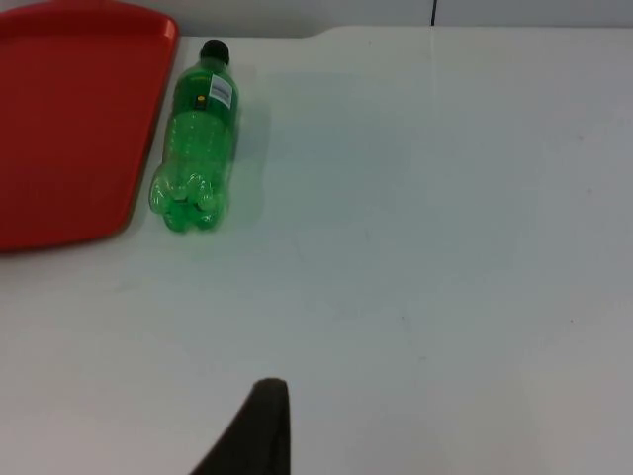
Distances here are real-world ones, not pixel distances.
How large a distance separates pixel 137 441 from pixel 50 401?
7.2 cm

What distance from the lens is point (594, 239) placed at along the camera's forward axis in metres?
0.494

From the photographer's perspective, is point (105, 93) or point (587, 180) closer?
point (587, 180)

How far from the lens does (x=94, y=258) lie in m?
0.499

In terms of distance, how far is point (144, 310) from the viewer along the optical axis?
1.521ft

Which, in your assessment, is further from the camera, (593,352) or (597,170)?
(597,170)

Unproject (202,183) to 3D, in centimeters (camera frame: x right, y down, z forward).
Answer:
(-9.2, -5.8, 49.1)

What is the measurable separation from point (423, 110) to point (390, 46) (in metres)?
0.122

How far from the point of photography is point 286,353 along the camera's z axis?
434 millimetres

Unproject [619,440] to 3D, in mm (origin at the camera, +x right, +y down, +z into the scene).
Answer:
(193, 118, 386)

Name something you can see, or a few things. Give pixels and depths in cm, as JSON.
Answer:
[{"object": "tray", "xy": [68, 119], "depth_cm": 61.6}]

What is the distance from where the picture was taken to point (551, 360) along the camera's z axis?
42.4 centimetres

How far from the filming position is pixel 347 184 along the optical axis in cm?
54.5

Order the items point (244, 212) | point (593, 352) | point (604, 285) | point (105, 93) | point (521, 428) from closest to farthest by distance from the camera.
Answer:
point (521, 428) < point (593, 352) < point (604, 285) < point (244, 212) < point (105, 93)

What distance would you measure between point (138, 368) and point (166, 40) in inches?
16.77

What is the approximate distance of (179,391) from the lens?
418 millimetres

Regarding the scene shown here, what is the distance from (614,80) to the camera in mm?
631

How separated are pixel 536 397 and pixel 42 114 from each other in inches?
21.08
